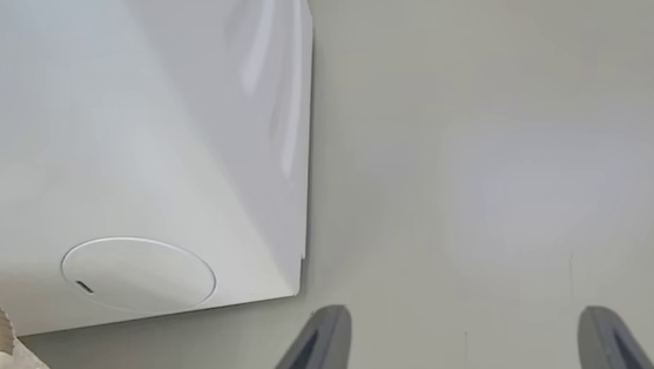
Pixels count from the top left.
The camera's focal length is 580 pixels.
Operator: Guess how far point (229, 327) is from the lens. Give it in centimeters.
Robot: Point (229, 327) sits about 50.5 centimeters away.
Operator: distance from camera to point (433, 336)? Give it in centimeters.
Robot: About 44.7 centimeters from the camera.
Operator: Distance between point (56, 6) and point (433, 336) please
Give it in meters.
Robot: Estimated: 0.323 meters.
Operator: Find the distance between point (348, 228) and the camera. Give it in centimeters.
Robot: It's roughly 54.4 centimeters from the lens.
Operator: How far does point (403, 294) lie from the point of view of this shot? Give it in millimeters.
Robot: The camera is 480 millimeters from point (403, 294).
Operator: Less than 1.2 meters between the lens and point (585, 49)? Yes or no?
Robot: Yes.
